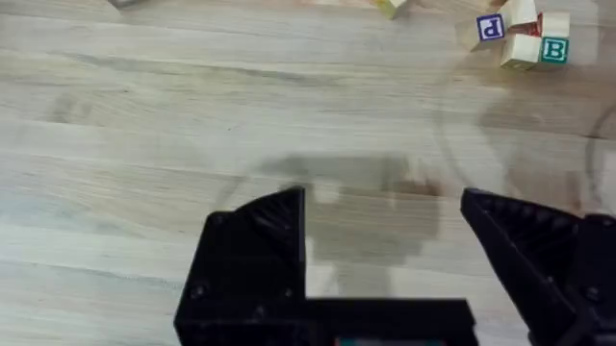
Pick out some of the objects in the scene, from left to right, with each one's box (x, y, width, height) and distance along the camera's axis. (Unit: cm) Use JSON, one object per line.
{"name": "wooden alphabet block", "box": [456, 13, 49, 39], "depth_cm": 40.3}
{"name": "wooden alphabet block", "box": [500, 34, 42, 36], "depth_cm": 40.1}
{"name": "wooden alphabet block", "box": [534, 37, 35, 34], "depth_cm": 39.9}
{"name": "wooden alphabet block", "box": [537, 12, 34, 26], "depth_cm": 40.0}

